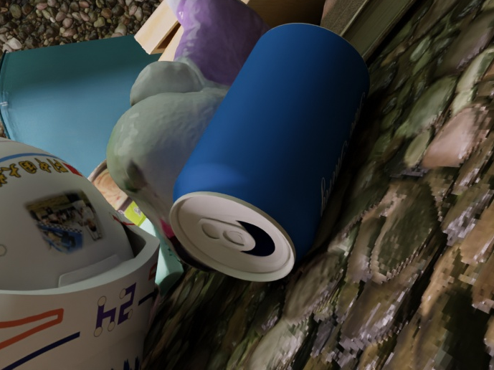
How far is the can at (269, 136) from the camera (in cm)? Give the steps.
Edges: (311, 24), (222, 272)
Actual span ≈ 15.3 cm
Apparent span = √((311 − 222)² + (272 − 24)²) = 263 px
Focal length ≈ 660 px
Depth = focal length × actual span ÷ apparent span = 660 × 15.3 ÷ 263 = 38.4 cm
